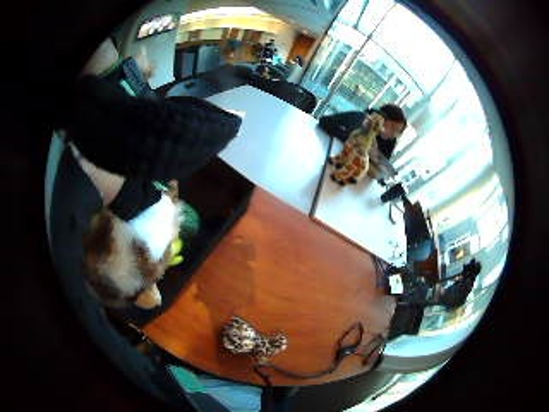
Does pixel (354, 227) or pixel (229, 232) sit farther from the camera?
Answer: Pixel (354, 227)
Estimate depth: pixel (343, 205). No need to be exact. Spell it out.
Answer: Twenty inches
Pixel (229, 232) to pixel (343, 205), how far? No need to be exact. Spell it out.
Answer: Eighteen inches
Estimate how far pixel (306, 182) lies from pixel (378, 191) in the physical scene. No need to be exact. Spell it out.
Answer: Twenty-two inches
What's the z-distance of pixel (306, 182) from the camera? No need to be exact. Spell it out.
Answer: Twenty inches
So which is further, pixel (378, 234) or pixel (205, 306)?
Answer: Pixel (378, 234)
